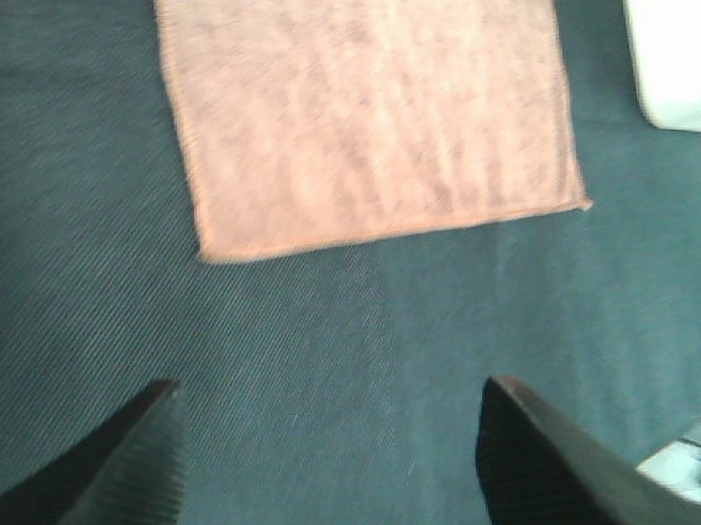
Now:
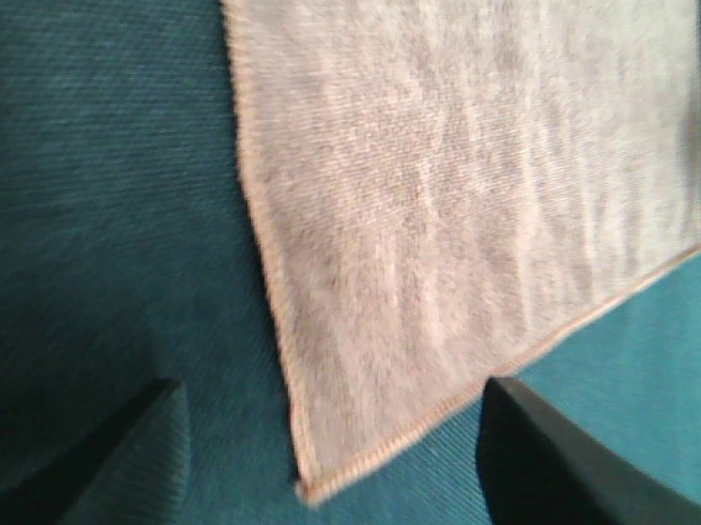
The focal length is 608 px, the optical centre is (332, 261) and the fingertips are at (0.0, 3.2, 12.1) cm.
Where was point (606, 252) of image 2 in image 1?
[467, 183]
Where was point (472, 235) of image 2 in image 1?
[334, 140]
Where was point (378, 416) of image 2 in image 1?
[259, 230]
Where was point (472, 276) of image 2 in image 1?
[336, 166]
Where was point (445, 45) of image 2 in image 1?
[305, 20]
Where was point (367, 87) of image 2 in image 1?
[248, 35]
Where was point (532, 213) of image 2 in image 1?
[387, 138]
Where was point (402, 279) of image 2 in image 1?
[277, 152]
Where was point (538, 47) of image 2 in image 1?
[387, 33]
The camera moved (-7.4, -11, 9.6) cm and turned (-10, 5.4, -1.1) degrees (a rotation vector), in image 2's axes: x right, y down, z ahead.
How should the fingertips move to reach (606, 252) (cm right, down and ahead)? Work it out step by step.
Same point in image 1: (467, 183)
Lens distortion: small
Without the rotation = (467, 183) rotated by (10, -5.4, 1.1) degrees = (414, 76)
Disparity in x = 414 - 606 = -192 px
Pixels from centre = 414 - 332 = 82 px
Depth = (focal length × move right - pixels from centre × move ahead) / disparity = (608 × (-7.4) - 82 × 9.6) / (-192) = (-4499.2 - 787.2) / (-192) = -5286.4 / (-192) = 27.5 cm
Right of the camera = (x - centre x) × depth / focal length = (606 - 332) × 27.5 / 608 = 12.4 cm
Down from the camera = (y - centre y) × depth / focal length = (252 - 261) × 27.5 / 608 = -0.4 cm
Offset = (right, down, depth) - fingertips = (12.4, -0.4, 27.5) - (0.0, 3.2, 12.1) = (12.4, -3.6, 15.4) cm
Is that point where the fingertips would close? no
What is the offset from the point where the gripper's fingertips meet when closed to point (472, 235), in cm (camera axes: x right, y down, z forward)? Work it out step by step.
Same point in image 1: (334, 140)
Lens distortion: small
Without the rotation = (334, 140) rotated by (10, -5.4, 1.1) degrees = (279, 23)
Disparity in y = 23 - 235 = -212 px
Pixels from centre = 23 - 261 = -238 px
Depth = (focal length × move down - pixels from centre × move ahead) / disparity = (608 × (-11) - (-238) × 9.6) / (-212) = (-6688 - (-2284.8)) / (-212) = -4403.2 / (-212) = 20.8 cm
Right of the camera = (x - centre x) × depth / focal length = (472 - 332) × 20.8 / 608 = 4.8 cm
Down from the camera = (y - centre y) × depth / focal length = (235 - 261) × 20.8 / 608 = -0.9 cm
Offset = (right, down, depth) - fingertips = (4.8, -0.9, 20.8) - (0.0, 3.2, 12.1) = (4.8, -4.1, 8.7) cm
Is that point where the fingertips would close? no
